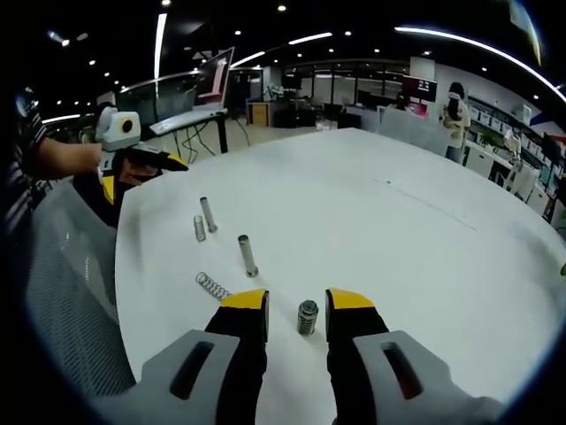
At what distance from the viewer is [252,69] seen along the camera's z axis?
171.12 inches

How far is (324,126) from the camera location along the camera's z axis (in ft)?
14.99

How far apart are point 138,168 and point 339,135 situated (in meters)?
0.87

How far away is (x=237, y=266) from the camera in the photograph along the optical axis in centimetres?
22.6

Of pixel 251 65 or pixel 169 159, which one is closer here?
pixel 169 159

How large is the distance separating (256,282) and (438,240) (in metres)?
0.30

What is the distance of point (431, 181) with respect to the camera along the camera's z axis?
1.473 ft

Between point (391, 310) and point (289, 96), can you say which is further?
point (289, 96)

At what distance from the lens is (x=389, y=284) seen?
0.636 ft

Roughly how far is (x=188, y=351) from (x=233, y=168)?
50.0cm

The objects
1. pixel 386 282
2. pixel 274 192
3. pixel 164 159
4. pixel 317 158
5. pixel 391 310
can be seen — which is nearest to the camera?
pixel 391 310

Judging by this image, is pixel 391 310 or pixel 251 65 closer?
pixel 391 310

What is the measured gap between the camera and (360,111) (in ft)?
12.20

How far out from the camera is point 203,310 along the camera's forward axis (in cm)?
17.0

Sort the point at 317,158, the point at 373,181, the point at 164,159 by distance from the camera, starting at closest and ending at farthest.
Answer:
the point at 164,159
the point at 373,181
the point at 317,158

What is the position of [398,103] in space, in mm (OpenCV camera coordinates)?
(1592, -1562, 2087)

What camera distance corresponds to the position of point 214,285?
198 mm

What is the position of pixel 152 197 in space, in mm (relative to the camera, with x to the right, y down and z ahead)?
(-350, -32, 384)

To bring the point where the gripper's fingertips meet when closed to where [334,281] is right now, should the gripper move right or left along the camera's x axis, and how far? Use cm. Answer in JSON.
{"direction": "right", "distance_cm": 4.9}

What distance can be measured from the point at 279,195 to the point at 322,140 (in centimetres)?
50.4

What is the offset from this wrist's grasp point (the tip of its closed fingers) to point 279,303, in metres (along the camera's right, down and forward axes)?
(-0.015, 0.039, 0.059)

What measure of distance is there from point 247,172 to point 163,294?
36.5 cm

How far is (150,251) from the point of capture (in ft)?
0.77

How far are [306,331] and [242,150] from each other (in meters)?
0.62

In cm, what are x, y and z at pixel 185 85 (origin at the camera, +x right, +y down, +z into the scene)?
(-282.5, -334.8, 364.1)

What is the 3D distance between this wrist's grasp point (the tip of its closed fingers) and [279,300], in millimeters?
73

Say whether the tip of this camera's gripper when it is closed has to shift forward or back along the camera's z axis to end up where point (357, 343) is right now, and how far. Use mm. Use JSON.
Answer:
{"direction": "back", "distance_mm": 72}
